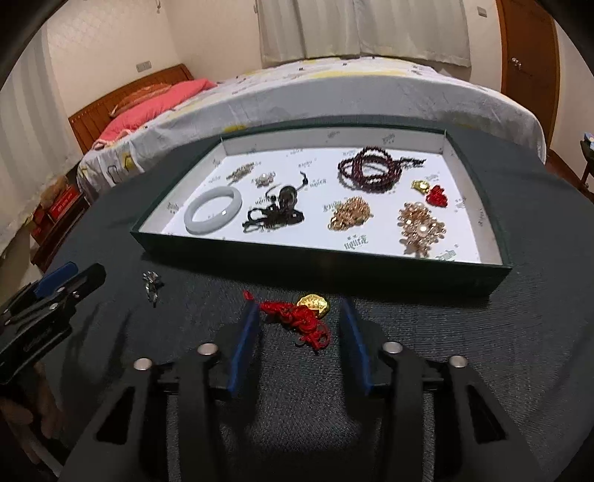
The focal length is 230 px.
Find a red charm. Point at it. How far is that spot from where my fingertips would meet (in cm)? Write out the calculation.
Where the fingertips would meet: at (302, 311), depth ~ 12.9 cm
Red charm: at (314, 332), depth ~ 12.7 cm
Forward = object depth - fingertip depth = 12.7 - 12.9 = -0.2 cm
Right of the fingertips ~ 0.7 cm
Down from the fingertips ~ 1.2 cm
Distance = sqrt(forward**2 + right**2 + down**2) = sqrt((-0.2)**2 + 0.7**2 + 1.2**2) = 1.4 cm
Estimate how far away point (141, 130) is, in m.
0.685
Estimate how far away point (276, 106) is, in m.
0.467
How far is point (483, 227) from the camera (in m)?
0.135
